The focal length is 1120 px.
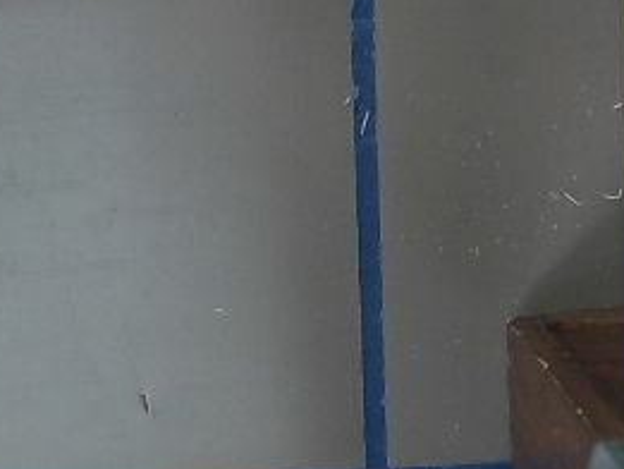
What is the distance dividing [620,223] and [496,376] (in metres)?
0.085

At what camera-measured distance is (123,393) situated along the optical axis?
0.492 m

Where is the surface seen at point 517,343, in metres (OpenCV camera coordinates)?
(0.085, 0.045, 0.484)

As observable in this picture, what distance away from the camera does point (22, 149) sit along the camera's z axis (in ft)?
1.500

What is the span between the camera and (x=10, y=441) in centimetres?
49.3

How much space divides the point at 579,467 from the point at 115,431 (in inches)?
7.79

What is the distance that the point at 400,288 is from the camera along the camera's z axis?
0.492 meters

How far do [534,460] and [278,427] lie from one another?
0.357 ft

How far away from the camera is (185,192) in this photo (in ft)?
1.542

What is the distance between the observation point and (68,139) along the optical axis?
0.458m

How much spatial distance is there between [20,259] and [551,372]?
0.723ft

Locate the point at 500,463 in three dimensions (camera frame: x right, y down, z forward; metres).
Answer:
(0.083, 0.102, 0.520)

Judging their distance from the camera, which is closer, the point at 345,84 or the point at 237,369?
the point at 345,84

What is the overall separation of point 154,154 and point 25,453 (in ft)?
0.490

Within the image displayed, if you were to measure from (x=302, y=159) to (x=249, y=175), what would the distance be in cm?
2.3

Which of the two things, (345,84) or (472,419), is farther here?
(472,419)

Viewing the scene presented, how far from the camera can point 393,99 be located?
1.536ft

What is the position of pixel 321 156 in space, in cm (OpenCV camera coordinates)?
(0.4, -3.3, 47.2)

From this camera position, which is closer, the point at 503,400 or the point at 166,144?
the point at 166,144

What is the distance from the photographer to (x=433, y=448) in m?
0.514

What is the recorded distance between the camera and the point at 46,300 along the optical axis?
1.563 ft
